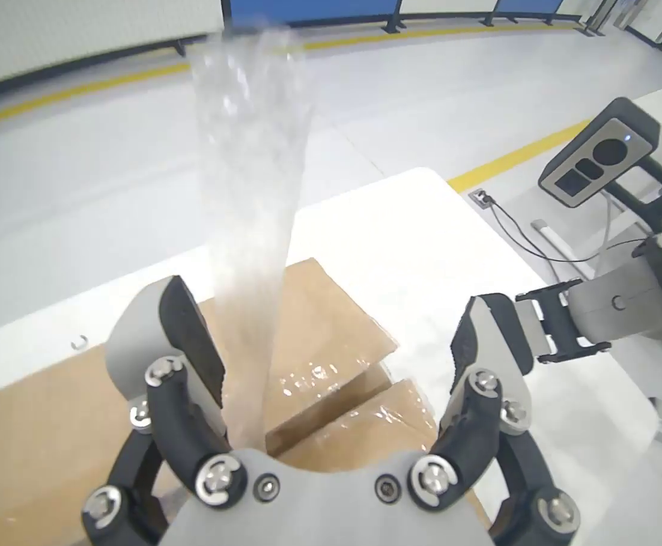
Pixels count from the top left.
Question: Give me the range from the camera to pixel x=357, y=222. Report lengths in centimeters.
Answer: 49.8cm

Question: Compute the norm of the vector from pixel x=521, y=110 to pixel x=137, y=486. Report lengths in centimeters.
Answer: 288.2cm

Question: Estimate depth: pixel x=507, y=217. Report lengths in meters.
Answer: 1.500m

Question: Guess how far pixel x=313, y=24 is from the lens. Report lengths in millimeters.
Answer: 2205mm

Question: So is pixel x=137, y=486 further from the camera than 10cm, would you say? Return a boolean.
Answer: false

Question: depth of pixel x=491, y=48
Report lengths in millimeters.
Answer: 2742mm

